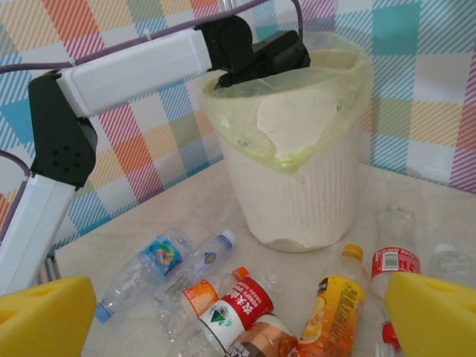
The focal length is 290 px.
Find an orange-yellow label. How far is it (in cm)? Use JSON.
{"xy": [329, 329], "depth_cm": 33.9}
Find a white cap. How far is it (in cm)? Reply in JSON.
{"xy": [443, 247], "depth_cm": 43.1}
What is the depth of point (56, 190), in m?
0.37
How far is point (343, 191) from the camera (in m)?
0.47
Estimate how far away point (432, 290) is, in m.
0.07
